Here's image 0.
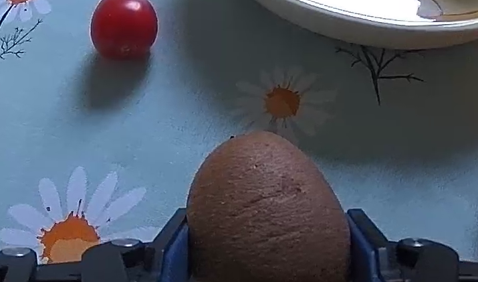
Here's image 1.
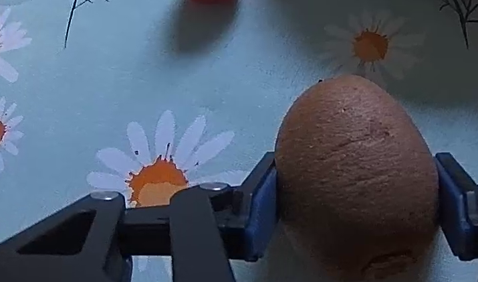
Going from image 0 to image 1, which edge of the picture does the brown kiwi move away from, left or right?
left

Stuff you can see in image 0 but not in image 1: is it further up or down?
up

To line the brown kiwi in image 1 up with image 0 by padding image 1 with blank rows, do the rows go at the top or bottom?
top

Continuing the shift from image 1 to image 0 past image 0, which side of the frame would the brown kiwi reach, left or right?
left

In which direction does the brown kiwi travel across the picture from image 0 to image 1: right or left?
right

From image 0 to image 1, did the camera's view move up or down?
down

